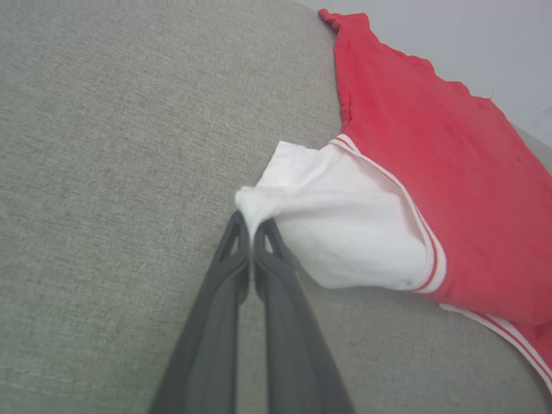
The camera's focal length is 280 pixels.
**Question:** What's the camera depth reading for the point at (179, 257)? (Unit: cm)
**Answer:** The depth is 14.7 centimetres.

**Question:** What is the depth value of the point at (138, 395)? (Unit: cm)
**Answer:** The point at (138, 395) sits about 12.0 centimetres away.

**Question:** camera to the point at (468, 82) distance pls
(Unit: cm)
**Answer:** The camera is 67.3 centimetres from the point at (468, 82).

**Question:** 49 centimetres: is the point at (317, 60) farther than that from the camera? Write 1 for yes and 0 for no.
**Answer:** 0

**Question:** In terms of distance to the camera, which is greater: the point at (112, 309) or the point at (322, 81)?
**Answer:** The point at (322, 81) is more distant.

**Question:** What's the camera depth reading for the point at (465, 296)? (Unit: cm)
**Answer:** 20.0 centimetres from the camera.

